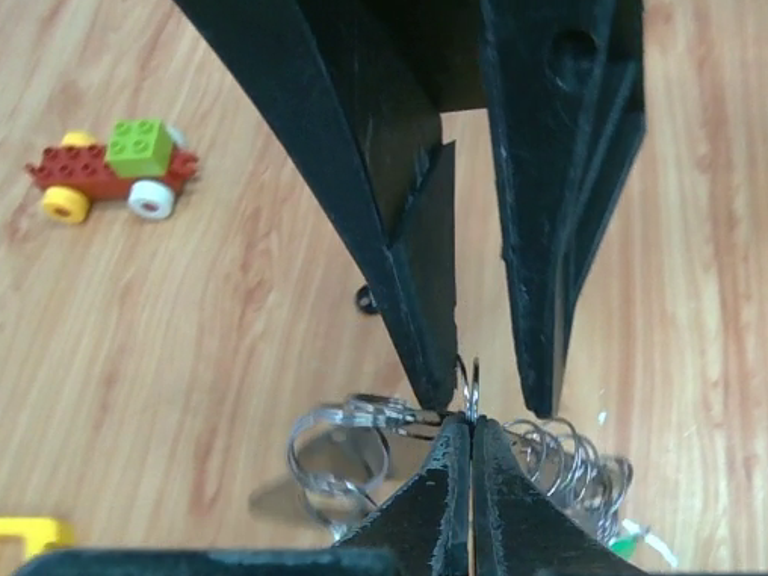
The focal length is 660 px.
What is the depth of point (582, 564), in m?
0.074
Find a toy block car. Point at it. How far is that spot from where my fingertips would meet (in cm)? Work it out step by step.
Where the fingertips would meet: at (472, 432), depth ≈ 14.9 cm
Toy block car: at (135, 171), depth ≈ 43.2 cm
Ahead = object depth − fingertip depth = 43.2 − 14.9 = 28.3 cm
Right of the fingertips ≈ -22.7 cm
Down from the fingertips ≈ -14.0 cm
Total distance = √(ahead² + right² + down²) = √(28.3² + (-22.7)² + (-14.0)²) = 38.9 cm
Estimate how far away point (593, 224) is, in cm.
14.9
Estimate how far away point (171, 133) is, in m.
0.455
